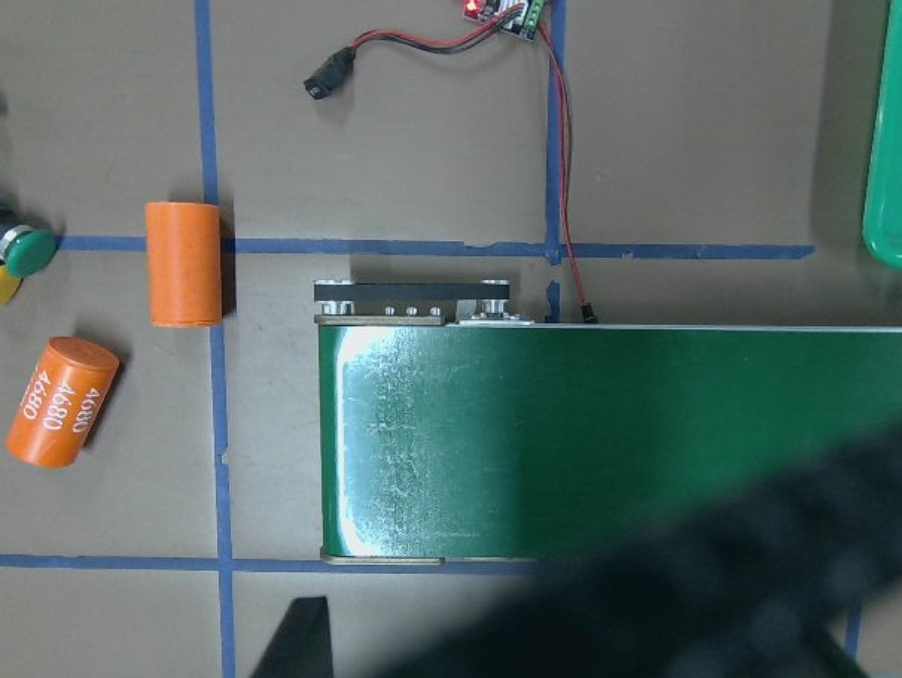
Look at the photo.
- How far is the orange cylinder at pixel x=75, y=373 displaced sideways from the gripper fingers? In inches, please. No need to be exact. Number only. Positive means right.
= -11
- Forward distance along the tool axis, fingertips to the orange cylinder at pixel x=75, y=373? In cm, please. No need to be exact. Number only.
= 30
